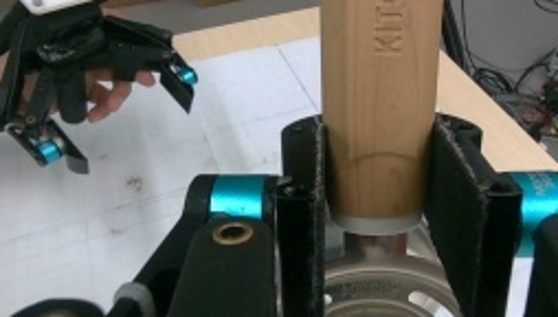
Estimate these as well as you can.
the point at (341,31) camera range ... 90 millimeters
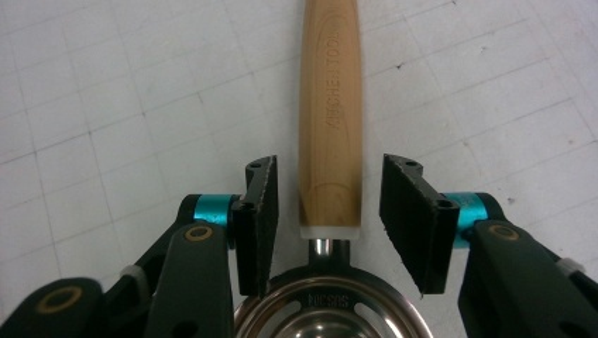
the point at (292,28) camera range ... 133 millimeters
